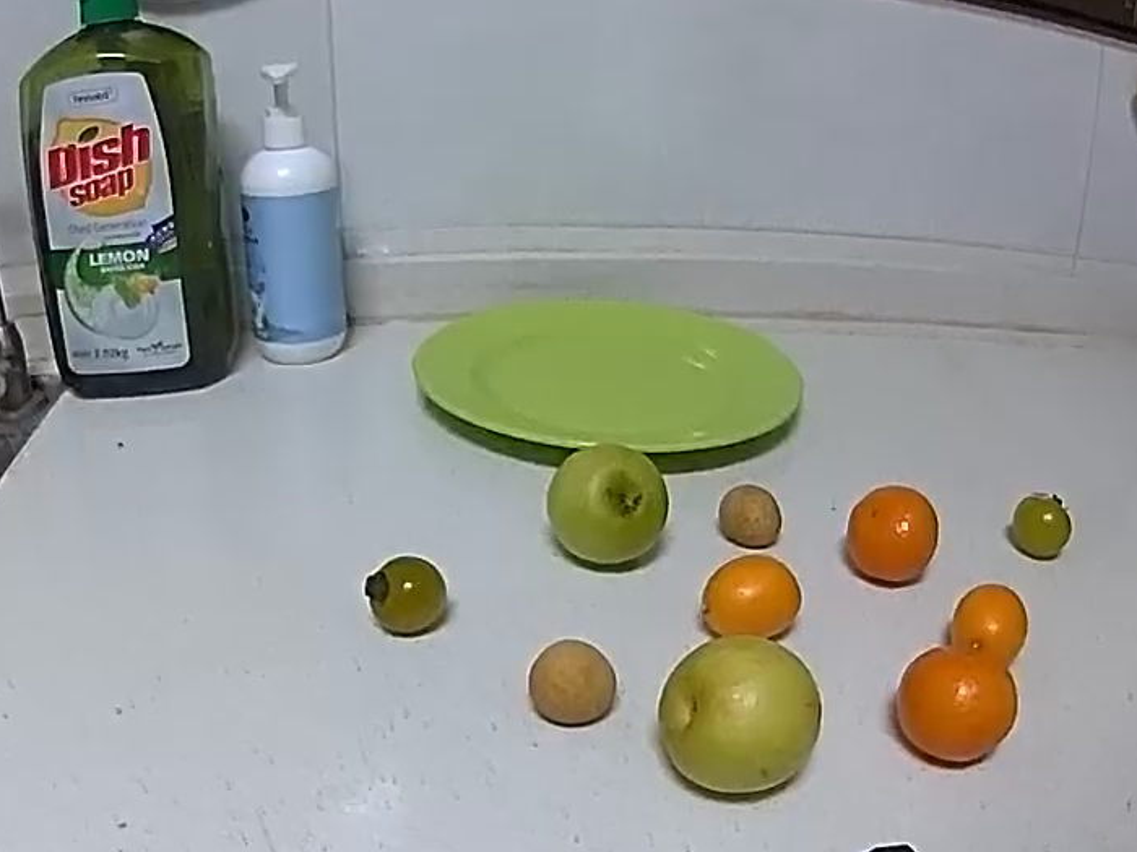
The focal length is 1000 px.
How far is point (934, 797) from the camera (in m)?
0.292
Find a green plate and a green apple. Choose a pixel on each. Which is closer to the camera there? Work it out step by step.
Green plate: at (655, 377), depth ≈ 57.6 cm
Green apple: at (736, 708), depth ≈ 28.1 cm
Comparison: 28.1 < 57.6
Closer to the camera: green apple
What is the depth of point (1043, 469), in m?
0.483
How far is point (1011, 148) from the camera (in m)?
0.621
